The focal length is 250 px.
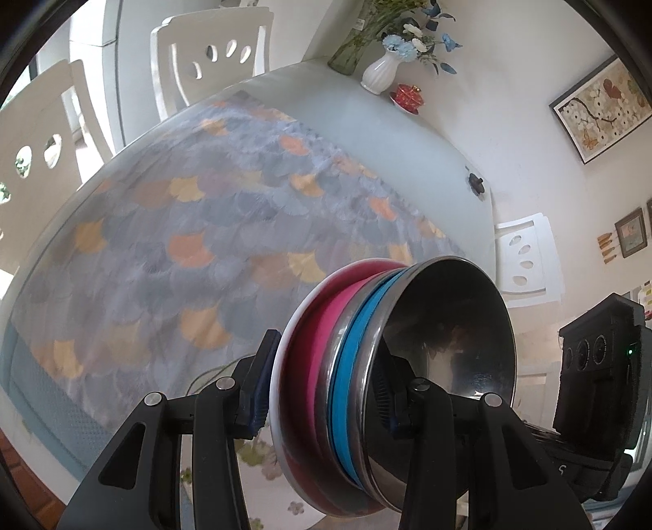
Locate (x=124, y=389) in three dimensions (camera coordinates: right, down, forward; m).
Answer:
(-0.203, 0.118, 0.174)

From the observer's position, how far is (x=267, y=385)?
0.086m

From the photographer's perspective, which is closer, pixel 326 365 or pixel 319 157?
pixel 326 365

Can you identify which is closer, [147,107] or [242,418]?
[242,418]

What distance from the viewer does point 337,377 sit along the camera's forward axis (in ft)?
0.260

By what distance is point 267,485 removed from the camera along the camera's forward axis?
193 mm

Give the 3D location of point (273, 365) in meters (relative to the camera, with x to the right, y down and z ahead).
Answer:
(-0.020, 0.037, 0.094)

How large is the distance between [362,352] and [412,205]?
44.3 centimetres

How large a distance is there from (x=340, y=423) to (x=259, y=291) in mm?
219

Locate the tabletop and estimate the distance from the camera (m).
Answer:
(367, 135), 0.499 m

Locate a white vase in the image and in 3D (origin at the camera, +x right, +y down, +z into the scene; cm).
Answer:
(377, 73), at (15.9, -58.7, 55.7)

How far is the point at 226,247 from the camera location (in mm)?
275

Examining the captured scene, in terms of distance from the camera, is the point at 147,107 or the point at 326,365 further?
the point at 147,107

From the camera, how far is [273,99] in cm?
41.8

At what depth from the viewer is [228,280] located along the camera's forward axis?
264 millimetres

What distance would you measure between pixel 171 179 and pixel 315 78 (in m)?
0.506

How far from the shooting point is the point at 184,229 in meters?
0.259

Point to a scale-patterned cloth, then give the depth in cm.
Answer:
[196, 228], 26.6 cm

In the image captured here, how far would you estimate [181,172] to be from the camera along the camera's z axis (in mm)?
279

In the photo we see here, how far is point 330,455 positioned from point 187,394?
0.197m

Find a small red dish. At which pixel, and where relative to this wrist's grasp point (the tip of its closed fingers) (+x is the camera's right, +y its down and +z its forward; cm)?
(410, 96), offset (26.1, -56.7, 45.7)
